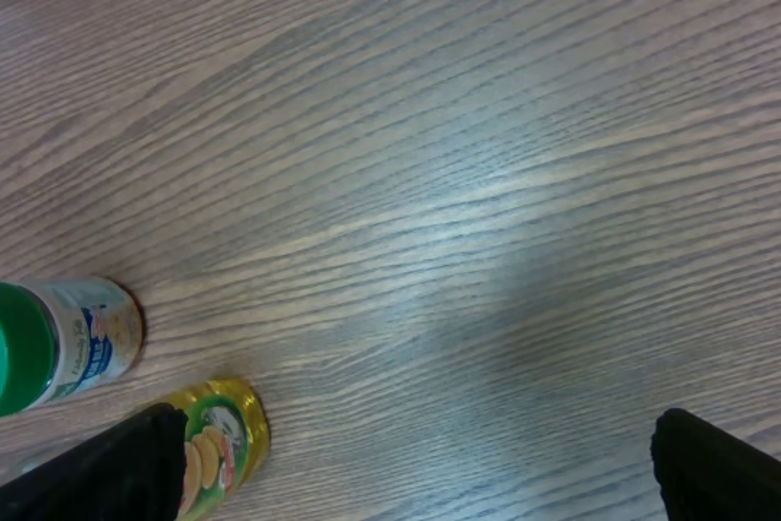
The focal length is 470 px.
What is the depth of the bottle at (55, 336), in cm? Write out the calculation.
True size ≈ 6.0 cm
Edges: (53, 281), (58, 398)
Size in pixels = sqrt((58 - 53)^2 + (398 - 281)^2) = 117 px
Distance = focal length * true size / size in pixels = 470 * 6.0 / 117 = 24.1 cm
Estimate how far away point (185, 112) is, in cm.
28.4
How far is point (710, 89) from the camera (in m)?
0.243
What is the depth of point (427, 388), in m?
0.266
